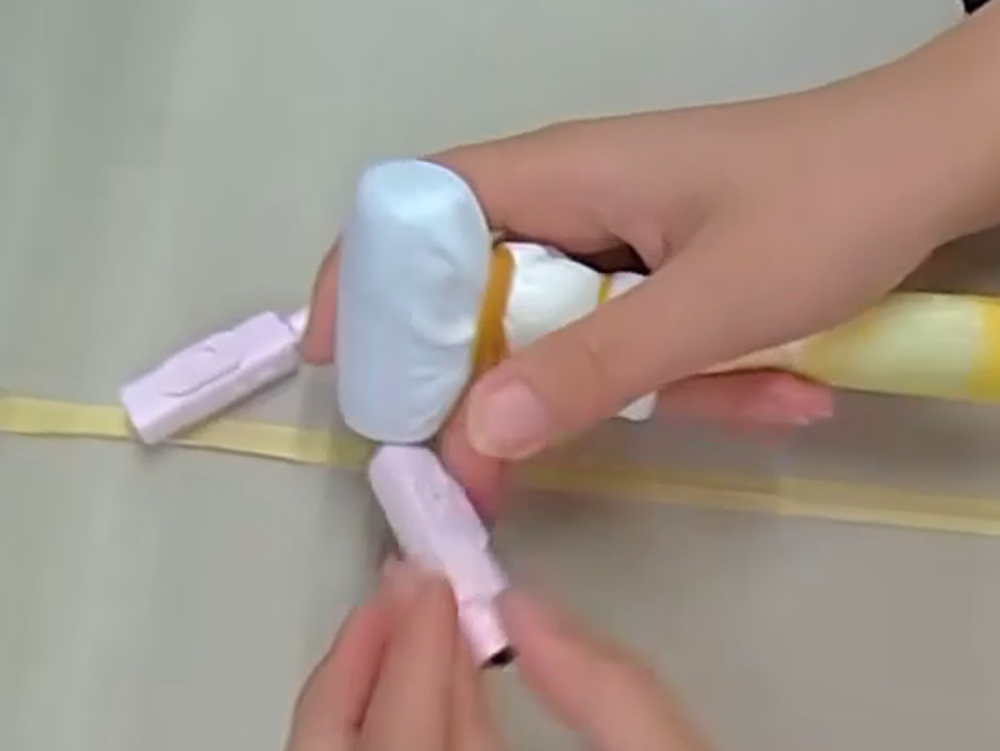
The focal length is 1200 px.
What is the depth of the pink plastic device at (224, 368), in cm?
31.7
